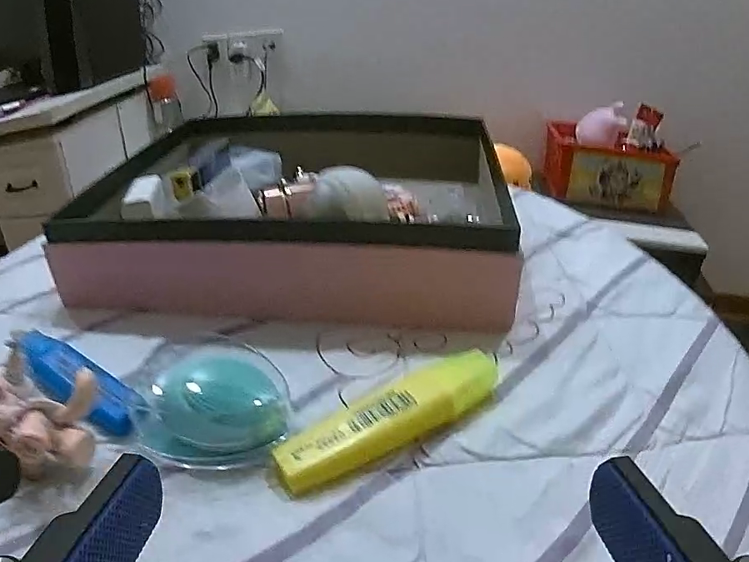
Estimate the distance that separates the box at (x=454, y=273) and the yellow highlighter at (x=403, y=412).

around 83 millimeters

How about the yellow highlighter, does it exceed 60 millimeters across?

no

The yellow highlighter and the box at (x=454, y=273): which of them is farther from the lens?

the box

